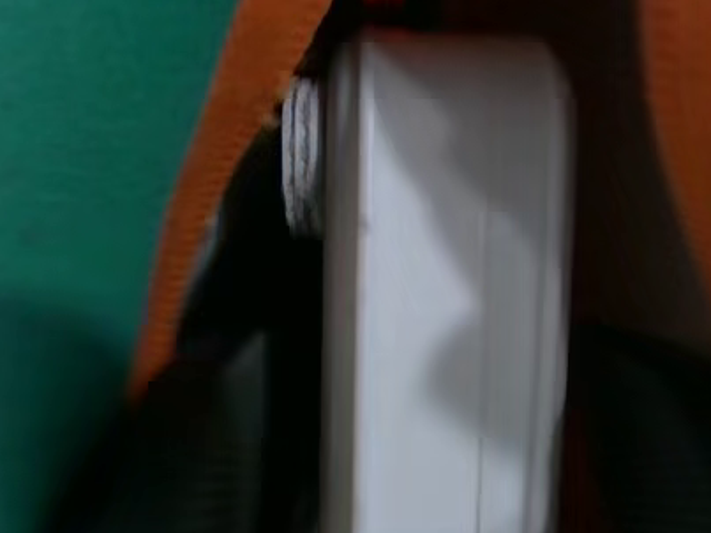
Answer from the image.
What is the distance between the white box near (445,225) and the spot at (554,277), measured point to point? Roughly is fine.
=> The vector from the white box near (445,225) to the spot at (554,277) has a length of 14 mm.
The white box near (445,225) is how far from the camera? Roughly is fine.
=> By my estimate, the white box near (445,225) is 74 mm from the camera.
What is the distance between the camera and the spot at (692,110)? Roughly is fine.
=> The camera is separated from the spot at (692,110) by 64 mm.
